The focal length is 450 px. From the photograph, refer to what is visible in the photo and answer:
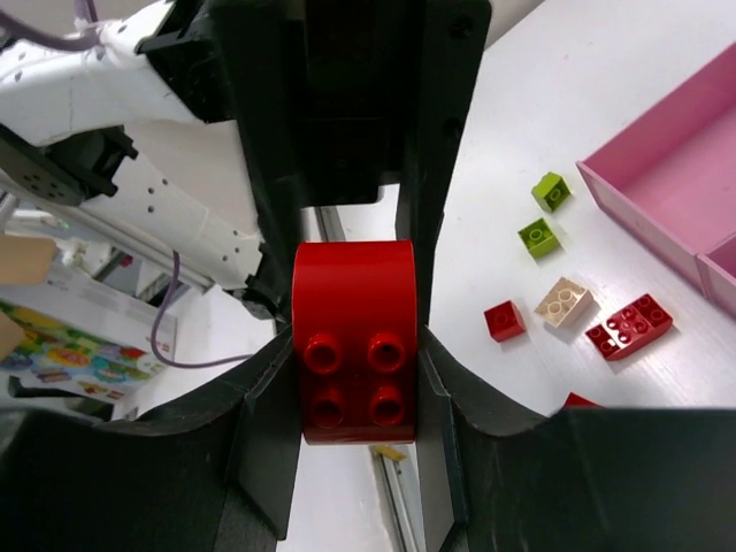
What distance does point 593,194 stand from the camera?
1.533ft

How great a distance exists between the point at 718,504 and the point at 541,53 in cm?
75.0

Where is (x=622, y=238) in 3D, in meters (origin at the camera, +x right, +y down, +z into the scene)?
(0.245, -0.034, 0.449)

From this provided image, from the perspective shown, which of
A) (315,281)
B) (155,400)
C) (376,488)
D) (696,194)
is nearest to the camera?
(315,281)

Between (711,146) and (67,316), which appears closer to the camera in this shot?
(711,146)

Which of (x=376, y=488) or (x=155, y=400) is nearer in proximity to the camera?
(x=376, y=488)

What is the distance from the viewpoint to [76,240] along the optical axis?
54.01 inches

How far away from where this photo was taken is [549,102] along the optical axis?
0.60 metres

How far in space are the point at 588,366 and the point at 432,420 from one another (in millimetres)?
380

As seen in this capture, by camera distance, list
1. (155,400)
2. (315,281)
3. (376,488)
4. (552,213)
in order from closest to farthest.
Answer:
(315,281) → (376,488) → (552,213) → (155,400)

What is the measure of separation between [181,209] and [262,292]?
0.15 meters

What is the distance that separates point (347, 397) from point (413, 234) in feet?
0.23

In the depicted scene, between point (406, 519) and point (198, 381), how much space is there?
497 millimetres

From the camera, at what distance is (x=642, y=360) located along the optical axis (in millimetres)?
386

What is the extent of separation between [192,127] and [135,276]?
0.76m

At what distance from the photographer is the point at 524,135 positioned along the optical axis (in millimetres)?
603

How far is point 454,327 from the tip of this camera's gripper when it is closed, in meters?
0.39

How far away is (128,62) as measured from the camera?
27.0 centimetres

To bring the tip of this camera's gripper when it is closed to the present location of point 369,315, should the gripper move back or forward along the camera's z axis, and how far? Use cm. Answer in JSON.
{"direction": "back", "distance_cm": 3.5}

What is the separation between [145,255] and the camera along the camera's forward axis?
846mm

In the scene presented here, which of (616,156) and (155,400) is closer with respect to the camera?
(616,156)

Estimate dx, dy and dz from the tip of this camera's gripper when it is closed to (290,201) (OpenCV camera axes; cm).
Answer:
(-2.5, -4.4, 1.1)

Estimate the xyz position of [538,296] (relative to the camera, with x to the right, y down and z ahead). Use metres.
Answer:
(0.170, 0.025, 0.476)

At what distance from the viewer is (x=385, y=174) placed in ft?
0.68

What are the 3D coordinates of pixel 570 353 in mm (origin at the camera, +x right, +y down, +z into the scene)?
(183, 77, 427)

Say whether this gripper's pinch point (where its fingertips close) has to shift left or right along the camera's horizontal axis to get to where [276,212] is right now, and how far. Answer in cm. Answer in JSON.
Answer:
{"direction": "left", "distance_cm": 3.0}

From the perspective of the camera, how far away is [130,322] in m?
0.85
